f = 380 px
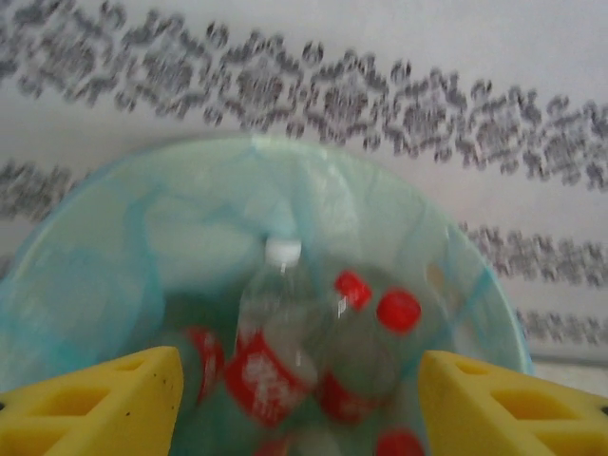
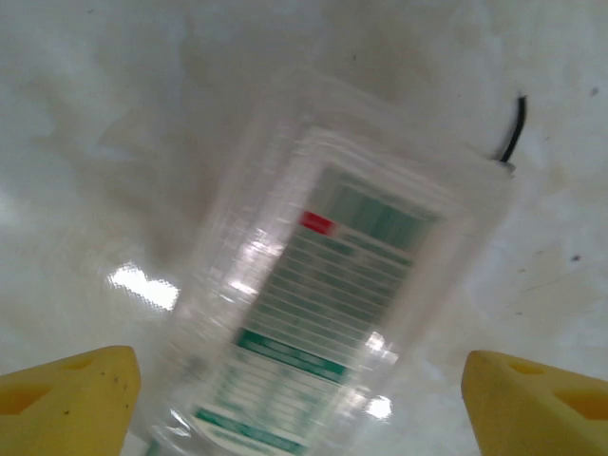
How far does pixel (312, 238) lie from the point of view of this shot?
Pixel (312, 238) has a depth from the camera of 7.3 centimetres.

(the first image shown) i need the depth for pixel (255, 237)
Pixel (255, 237) lies at roughly 32.7 centimetres from the camera.

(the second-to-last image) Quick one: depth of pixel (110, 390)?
The camera sees pixel (110, 390) at a depth of 6.9 centimetres.

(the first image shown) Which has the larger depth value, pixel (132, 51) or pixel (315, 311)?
For pixel (132, 51) versus pixel (315, 311), the deeper object is pixel (315, 311).

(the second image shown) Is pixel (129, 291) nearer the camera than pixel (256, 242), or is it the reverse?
Of the two, pixel (129, 291) and pixel (256, 242), the one nearest the camera is pixel (256, 242).

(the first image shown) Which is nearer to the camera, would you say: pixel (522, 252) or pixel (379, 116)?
Between pixel (522, 252) and pixel (379, 116), the one that comes first in depth is pixel (379, 116).

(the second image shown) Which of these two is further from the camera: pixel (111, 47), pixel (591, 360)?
Between pixel (111, 47) and pixel (591, 360), the object deeper in the scene is pixel (591, 360).

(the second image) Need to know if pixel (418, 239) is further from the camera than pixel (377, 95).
no

